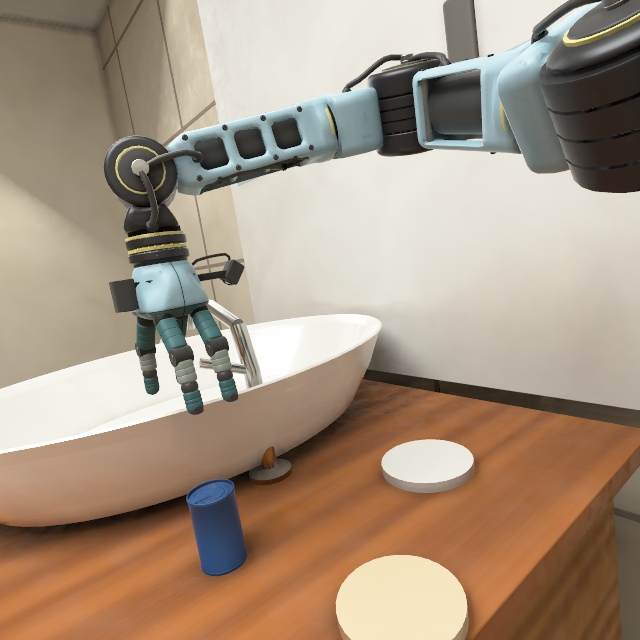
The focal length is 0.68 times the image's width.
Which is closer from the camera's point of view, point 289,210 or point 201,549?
point 201,549

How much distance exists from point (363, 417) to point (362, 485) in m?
0.252

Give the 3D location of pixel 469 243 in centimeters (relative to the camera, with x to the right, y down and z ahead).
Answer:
(29.9, -15.3, 88.6)

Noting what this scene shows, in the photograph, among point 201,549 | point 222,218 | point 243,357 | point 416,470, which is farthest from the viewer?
point 222,218

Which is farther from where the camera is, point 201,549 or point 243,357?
point 243,357

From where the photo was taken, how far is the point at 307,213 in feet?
4.130

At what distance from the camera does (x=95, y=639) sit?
425 millimetres

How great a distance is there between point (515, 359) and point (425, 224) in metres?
0.335

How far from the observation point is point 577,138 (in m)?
0.267

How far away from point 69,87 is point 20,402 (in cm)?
223.9

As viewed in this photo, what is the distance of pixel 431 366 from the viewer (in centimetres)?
102.8

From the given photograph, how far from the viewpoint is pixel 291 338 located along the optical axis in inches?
47.96

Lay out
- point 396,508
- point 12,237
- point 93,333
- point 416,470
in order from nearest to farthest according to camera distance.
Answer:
1. point 396,508
2. point 416,470
3. point 12,237
4. point 93,333

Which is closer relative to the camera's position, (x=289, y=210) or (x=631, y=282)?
(x=631, y=282)

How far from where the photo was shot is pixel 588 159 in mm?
271

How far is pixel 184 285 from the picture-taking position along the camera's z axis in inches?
17.11

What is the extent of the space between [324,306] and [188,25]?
4.206 feet

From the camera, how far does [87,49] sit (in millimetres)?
2482

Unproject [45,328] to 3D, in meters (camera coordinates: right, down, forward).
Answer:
(-1.476, 0.046, 2.382)

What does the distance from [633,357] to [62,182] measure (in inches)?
105.80

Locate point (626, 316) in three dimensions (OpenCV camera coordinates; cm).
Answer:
(48.5, -0.6, 70.1)

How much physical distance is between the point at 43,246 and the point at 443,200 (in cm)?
227.0

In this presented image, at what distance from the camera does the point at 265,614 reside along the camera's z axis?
0.422m
